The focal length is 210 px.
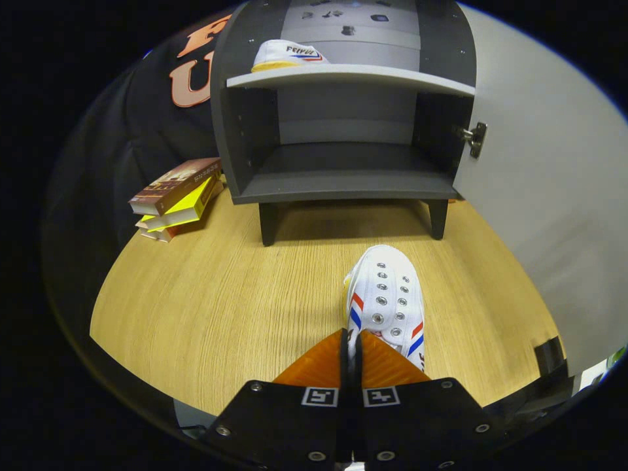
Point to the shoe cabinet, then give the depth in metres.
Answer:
(347,118), 0.418 metres

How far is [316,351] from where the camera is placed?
0.111m

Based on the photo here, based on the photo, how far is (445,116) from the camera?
26.2cm

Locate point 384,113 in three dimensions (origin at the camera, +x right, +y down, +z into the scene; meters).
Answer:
(0.146, -0.326, 0.398)

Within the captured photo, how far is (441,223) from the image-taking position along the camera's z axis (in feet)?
1.088

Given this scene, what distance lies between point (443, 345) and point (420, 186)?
0.260m

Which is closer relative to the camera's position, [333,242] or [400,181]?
[400,181]

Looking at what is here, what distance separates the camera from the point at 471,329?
0.211 m

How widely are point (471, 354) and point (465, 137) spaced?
1.115 ft

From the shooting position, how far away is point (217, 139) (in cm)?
23.5

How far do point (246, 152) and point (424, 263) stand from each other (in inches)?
13.90

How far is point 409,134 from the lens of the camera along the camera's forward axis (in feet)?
1.400

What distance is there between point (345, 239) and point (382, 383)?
1.024 feet

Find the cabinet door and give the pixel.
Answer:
(556, 216)

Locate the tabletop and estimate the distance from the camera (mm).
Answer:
[203,314], 280 mm

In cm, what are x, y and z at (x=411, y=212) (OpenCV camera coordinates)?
(20.6, -6.0, 42.5)

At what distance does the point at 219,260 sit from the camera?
36.4cm

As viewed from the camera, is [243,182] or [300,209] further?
[300,209]

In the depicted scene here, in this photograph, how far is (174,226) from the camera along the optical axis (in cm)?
43.3

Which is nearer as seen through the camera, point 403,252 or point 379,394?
point 379,394
